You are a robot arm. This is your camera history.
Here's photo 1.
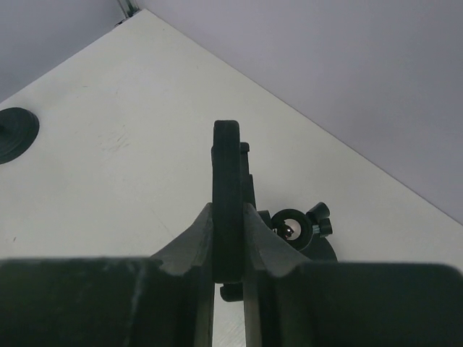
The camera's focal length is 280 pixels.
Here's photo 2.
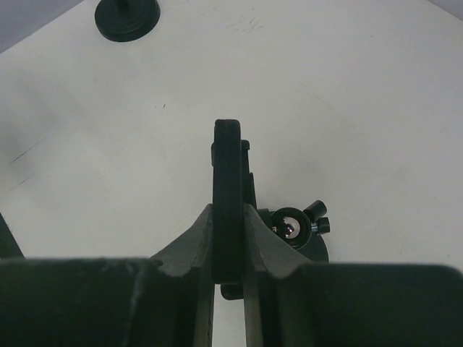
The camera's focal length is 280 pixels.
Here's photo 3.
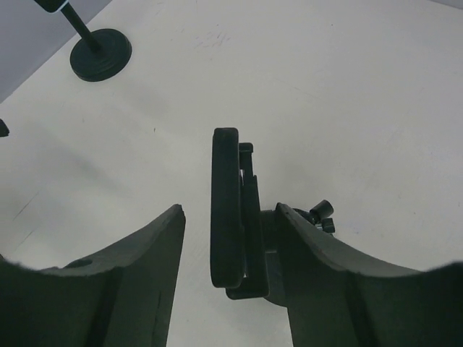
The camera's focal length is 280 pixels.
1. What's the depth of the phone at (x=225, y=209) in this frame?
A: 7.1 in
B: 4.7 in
B
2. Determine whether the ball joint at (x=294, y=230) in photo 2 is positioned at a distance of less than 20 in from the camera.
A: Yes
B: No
A
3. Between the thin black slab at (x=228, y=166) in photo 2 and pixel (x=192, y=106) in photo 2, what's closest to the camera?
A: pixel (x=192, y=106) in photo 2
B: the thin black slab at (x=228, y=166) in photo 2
B
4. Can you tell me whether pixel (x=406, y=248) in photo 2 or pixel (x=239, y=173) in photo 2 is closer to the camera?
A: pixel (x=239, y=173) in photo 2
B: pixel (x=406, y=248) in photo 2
A
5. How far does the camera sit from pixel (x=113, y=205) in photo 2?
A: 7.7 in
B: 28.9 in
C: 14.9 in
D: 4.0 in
C
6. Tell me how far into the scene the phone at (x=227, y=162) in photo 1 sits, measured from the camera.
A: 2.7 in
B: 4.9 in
B
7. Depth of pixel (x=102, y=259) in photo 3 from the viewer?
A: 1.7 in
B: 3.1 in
B
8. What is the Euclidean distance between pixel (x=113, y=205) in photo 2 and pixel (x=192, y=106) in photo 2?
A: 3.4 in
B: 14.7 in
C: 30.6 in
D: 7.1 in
D
